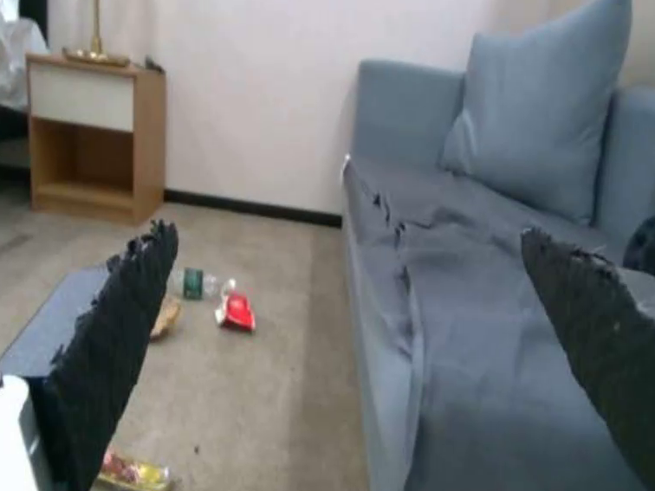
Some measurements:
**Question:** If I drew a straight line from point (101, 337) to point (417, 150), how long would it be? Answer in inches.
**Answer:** About 68.0in.

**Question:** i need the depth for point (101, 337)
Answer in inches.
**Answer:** About 3.0in.

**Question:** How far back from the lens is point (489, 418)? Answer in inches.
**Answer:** About 17.2in.

